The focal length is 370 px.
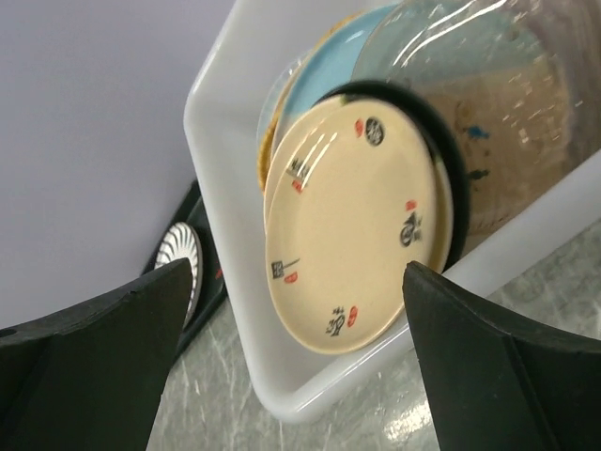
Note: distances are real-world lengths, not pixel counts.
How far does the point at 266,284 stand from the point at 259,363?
0.067 m

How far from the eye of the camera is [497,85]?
216 mm

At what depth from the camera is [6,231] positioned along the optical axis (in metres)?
0.598

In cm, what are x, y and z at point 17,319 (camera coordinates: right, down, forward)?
(-59.7, 19.8, 75.0)

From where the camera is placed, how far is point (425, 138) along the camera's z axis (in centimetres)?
18.7

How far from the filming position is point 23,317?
0.753 m

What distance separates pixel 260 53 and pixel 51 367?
1.377 feet

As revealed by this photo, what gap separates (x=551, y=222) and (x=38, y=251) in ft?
2.539

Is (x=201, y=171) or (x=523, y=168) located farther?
(x=201, y=171)

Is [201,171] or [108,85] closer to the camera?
[201,171]

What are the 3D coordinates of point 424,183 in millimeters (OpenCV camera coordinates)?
(59, -20, 184)

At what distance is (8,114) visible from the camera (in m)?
0.474

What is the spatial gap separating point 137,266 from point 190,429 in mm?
365

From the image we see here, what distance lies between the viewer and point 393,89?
20.5 centimetres

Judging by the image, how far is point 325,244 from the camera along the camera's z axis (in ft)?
0.823

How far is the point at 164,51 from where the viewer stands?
1.619ft

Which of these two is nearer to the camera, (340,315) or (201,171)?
(340,315)

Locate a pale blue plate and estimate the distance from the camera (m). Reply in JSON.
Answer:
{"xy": [329, 70], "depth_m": 0.287}
